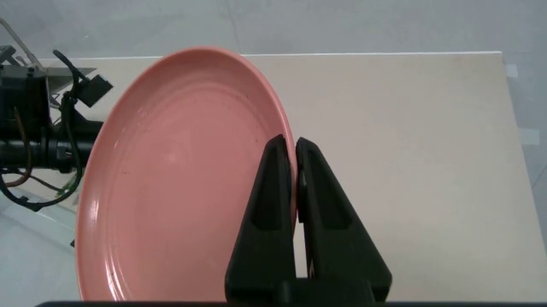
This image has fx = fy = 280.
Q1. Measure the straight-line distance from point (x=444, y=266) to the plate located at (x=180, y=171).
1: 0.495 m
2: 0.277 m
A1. 2: 0.277 m

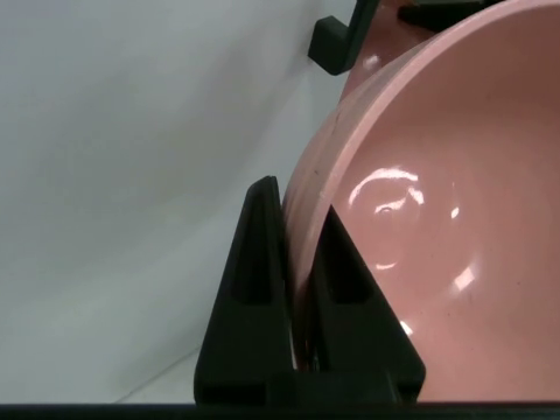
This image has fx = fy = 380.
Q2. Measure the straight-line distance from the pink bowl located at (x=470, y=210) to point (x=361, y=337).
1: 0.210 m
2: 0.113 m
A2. 2: 0.113 m

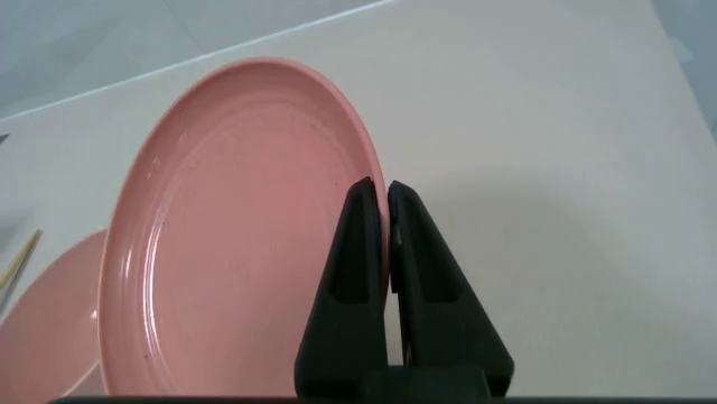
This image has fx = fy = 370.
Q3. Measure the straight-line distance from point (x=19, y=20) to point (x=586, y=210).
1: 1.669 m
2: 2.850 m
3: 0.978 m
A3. 3: 0.978 m

